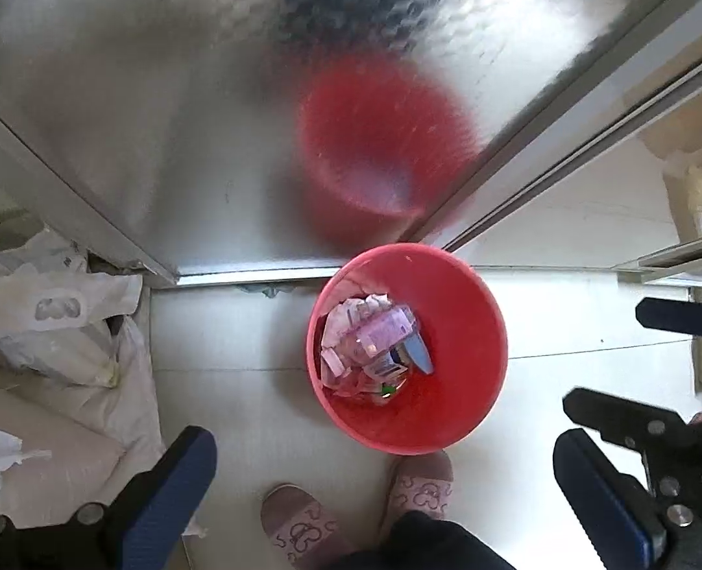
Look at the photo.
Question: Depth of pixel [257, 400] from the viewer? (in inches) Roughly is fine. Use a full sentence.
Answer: Pixel [257, 400] sits 21 in from the camera.

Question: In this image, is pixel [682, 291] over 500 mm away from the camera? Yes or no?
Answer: yes

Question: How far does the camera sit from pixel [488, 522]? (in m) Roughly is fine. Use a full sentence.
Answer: The range from the camera to pixel [488, 522] is 0.57 m.

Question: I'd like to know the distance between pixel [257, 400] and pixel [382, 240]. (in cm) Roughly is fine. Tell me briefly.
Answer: Straight-line distance, pixel [257, 400] to pixel [382, 240]: 29 cm.

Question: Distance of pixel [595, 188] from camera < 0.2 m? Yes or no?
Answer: no

